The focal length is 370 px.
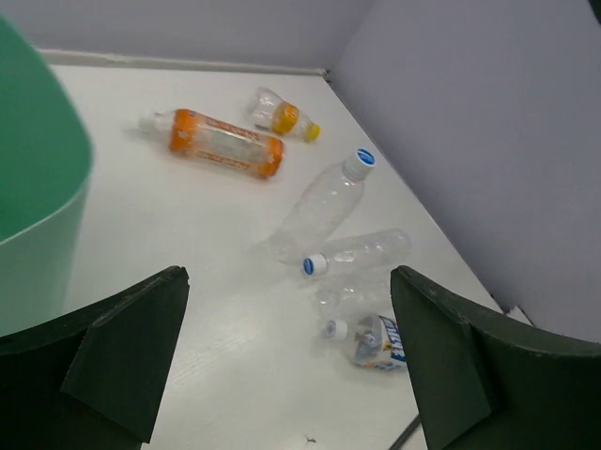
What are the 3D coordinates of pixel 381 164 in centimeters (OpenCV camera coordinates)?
(17.6, -14.8, 82.5)

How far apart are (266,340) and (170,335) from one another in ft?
1.138

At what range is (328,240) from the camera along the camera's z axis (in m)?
0.606

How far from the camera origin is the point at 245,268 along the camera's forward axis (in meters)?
0.503

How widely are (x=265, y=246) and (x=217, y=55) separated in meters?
0.447

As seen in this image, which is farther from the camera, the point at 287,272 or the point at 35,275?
the point at 287,272

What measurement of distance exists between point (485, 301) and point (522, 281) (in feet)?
0.334

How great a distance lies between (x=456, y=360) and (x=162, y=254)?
16.60 inches

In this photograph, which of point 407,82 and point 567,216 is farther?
point 407,82

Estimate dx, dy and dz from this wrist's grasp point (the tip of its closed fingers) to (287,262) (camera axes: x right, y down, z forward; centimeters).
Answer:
(-1.7, 3.1, 39.5)

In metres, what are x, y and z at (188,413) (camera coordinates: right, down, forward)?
(-0.118, 0.189, 0.375)

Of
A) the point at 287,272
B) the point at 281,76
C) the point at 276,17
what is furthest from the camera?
the point at 281,76

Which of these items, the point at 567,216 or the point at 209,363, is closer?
the point at 209,363

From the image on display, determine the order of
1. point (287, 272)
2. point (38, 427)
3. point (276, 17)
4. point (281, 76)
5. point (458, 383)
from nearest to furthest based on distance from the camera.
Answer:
point (38, 427)
point (458, 383)
point (287, 272)
point (276, 17)
point (281, 76)

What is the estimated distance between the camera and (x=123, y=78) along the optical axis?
58.3cm

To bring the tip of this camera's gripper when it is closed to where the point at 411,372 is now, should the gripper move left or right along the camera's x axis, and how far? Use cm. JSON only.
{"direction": "right", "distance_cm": 4.3}

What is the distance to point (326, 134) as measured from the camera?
2.560ft

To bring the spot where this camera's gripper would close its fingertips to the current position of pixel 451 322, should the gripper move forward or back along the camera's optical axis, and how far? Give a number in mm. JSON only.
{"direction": "back", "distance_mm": 58}

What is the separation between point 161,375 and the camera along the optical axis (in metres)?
0.122

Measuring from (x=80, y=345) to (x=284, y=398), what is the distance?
397mm

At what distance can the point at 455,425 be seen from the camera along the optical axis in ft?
0.294

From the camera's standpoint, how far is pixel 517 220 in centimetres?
74.5

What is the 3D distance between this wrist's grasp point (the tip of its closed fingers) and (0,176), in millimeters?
250

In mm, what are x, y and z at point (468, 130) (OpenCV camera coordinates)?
(349, -211, 773)

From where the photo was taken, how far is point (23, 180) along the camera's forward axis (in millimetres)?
253

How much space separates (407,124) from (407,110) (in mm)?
32

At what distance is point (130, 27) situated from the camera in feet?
1.965
